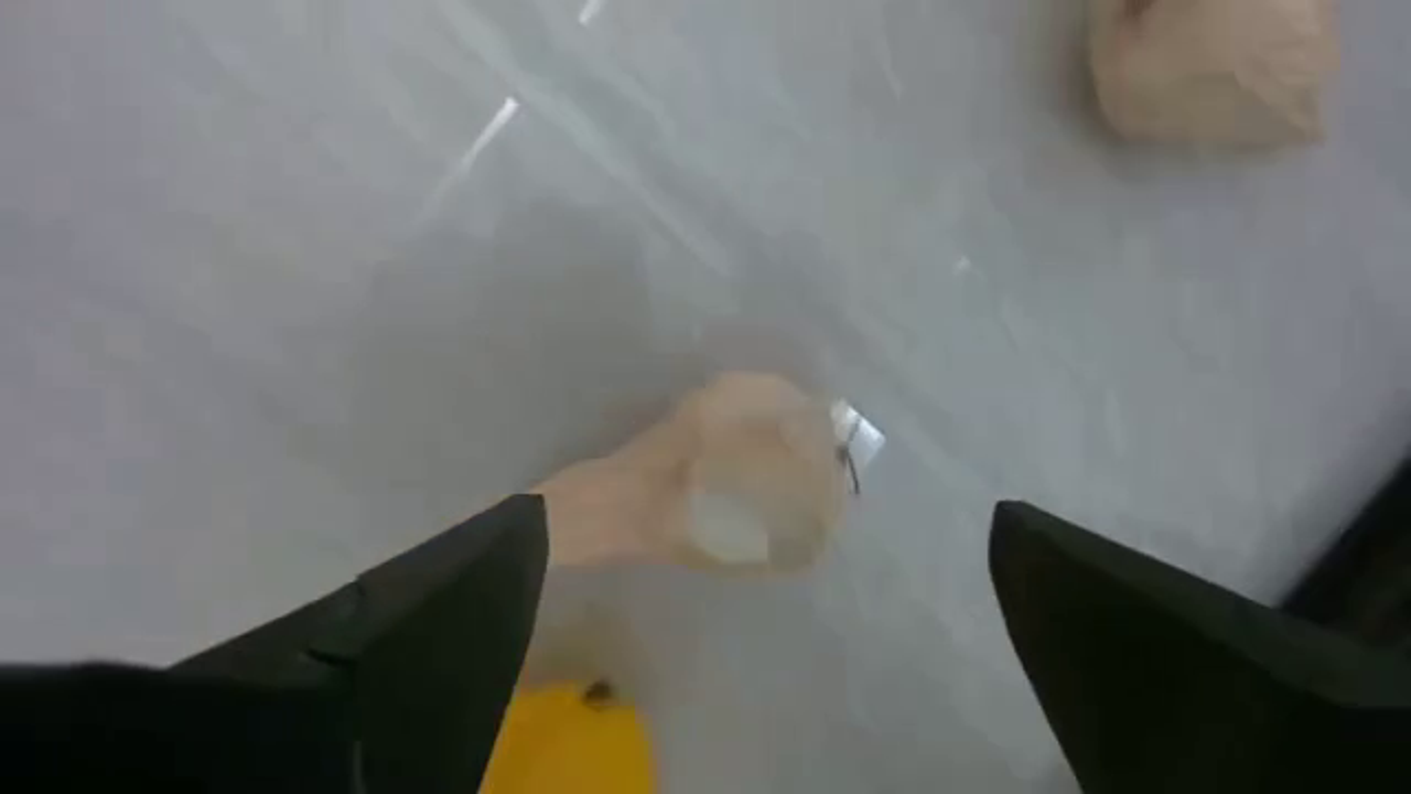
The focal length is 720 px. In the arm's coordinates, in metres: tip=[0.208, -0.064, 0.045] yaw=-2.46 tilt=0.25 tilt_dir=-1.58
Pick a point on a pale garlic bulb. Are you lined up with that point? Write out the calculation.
Pale garlic bulb: pixel (728, 490)
Spot straight below the gripper: (746, 481)
Error right in the picture ≈ -0.003 m
Error up in the picture ≈ -0.002 m
Picture right, in the arm's axes = (cos(yaw), sin(yaw)) = (cos(-2.46), sin(-2.46)) = (-0.777, -0.630)
Picture up, in the arm's axes = (-sin(yaw), cos(yaw)) = (0.630, -0.777)
Move = error right × picture right + error up × picture up = -0.003 × (-0.777, -0.630) + (-0.002) × (0.630, -0.777) = (0.001, 0.003) m
Target = tip + move = (0.208, -0.064) + (0.001, 0.003) = (0.209, -0.061) m
Distance to move = √(0.001² + 0.003²) = 0.003 m
Lined up (within 0.02 m)? 0.003 < 0.02, so yes
